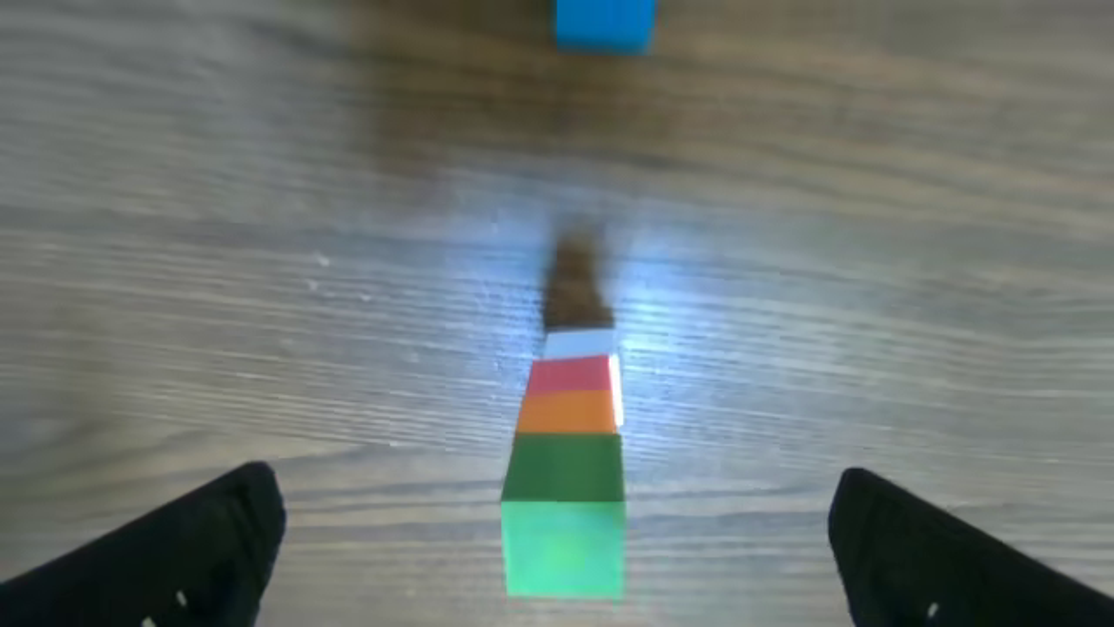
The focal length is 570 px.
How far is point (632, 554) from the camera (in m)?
0.253
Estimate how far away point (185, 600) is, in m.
0.079
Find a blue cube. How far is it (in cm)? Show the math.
Location: (610, 35)
Edges: (556, 26), (651, 26)
Size in the image = 651 - 556 = 95 px
Actual size ~ 2.7 cm
Depth = focal length * actual size / size in the image = 570 * 2.7 / 95 = 16.2 cm
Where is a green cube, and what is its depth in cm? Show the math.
Location: (563, 537)
Edges: (503, 550), (624, 550)
Size in the image = 624 - 503 = 121 px
Actual size ~ 2.7 cm
Depth = focal length * actual size / size in the image = 570 * 2.7 / 121 = 12.7 cm
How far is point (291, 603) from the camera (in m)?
0.277
